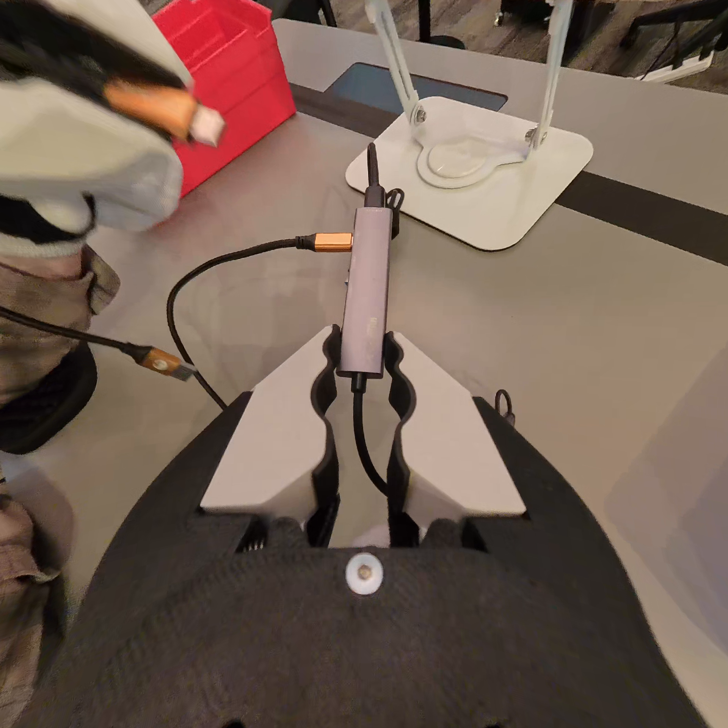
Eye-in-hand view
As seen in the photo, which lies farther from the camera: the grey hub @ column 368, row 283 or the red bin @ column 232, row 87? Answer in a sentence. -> The red bin lies farther out.
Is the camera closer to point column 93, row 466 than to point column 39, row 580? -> nope
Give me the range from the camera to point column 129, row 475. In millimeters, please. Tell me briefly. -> Approximately 294 millimetres.
